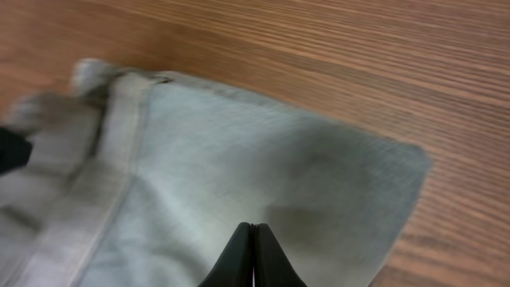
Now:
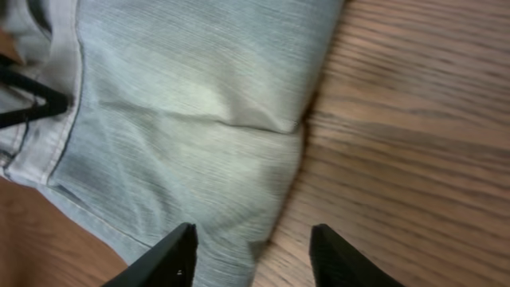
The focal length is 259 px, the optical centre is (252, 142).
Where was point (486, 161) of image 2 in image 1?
out of view
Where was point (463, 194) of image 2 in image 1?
out of view
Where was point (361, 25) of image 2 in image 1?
[479, 199]
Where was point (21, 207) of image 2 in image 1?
out of view
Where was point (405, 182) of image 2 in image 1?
out of view
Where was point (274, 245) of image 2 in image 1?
out of view
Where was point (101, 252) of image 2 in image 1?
out of view
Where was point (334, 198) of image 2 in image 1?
out of view
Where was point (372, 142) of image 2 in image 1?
out of view
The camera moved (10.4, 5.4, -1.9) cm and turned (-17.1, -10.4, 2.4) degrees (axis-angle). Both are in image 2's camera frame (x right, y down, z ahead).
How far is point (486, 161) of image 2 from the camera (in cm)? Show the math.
Same point in image 1: out of view, so can't triangulate
Depth ≈ 13.8 cm
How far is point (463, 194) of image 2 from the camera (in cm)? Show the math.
Same point in image 1: out of view, so can't triangulate
Depth ≈ 14.5 cm
